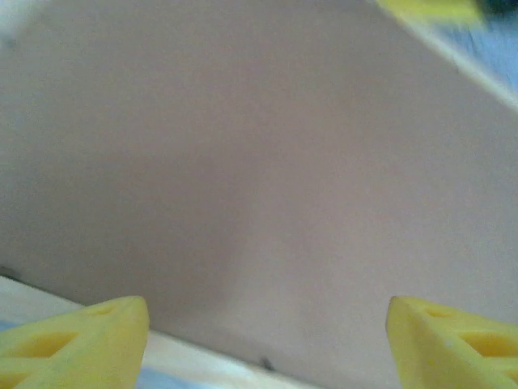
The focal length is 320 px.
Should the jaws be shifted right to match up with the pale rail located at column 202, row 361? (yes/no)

No

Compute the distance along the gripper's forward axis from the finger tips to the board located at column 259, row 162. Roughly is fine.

13 cm

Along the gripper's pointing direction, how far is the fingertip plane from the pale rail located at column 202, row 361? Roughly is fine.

4 cm

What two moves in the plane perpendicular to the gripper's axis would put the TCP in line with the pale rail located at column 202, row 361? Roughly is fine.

3 cm to the left and 8 cm down

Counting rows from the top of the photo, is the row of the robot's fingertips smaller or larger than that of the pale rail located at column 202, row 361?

Smaller

